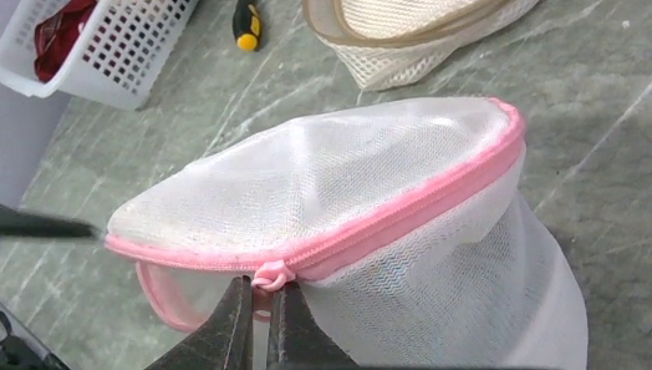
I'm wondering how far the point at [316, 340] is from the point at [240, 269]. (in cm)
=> Just about 4.9 cm.
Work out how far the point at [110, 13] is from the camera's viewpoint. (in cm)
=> It's roughly 51.7 cm from the lens.
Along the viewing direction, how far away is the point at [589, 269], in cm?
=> I'd say 26.4 cm.
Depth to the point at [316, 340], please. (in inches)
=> 3.8 in, roughly.
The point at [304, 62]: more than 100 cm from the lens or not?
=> No.
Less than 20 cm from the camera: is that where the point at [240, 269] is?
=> Yes.
